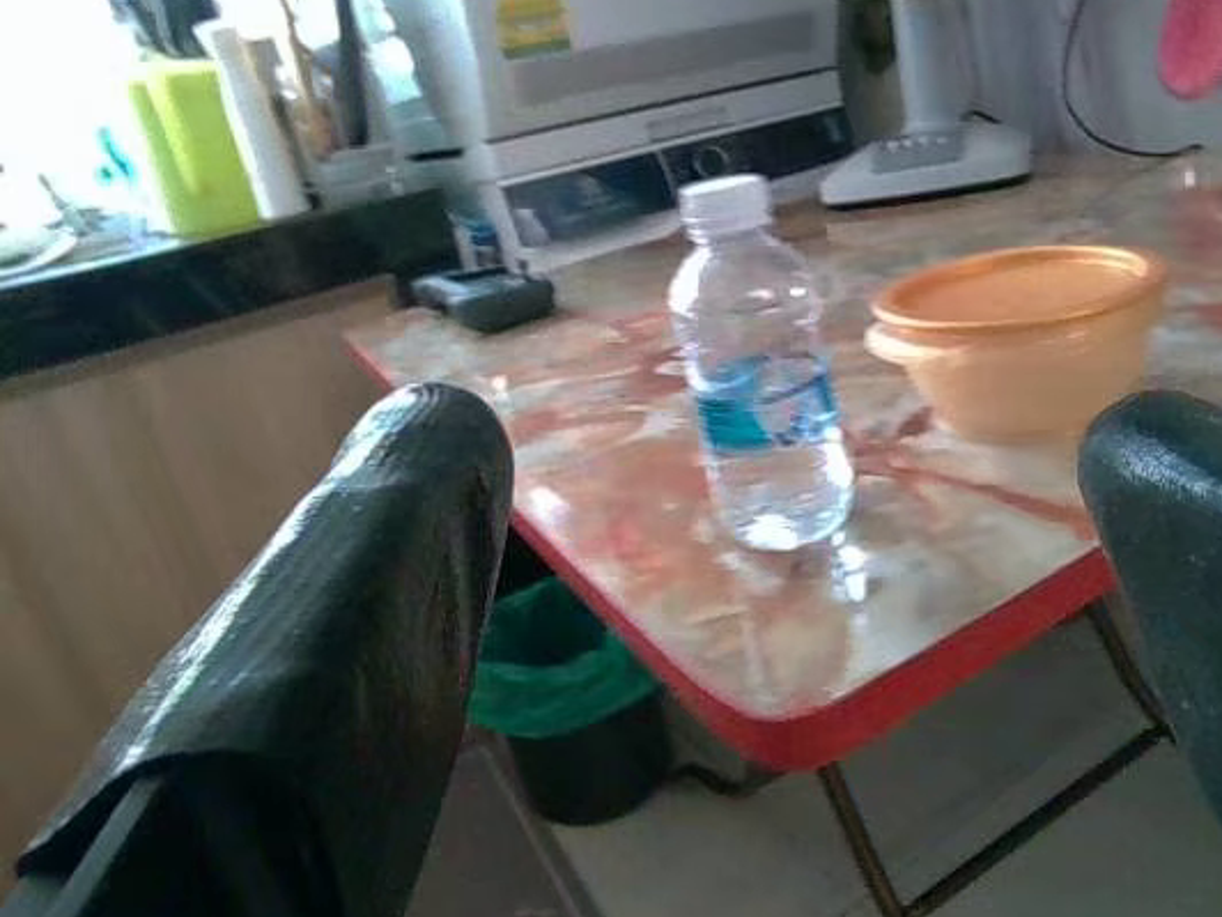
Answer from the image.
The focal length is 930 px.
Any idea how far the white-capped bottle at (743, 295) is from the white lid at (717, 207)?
33 mm
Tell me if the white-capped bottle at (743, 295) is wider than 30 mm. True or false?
True
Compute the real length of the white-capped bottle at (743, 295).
140 mm
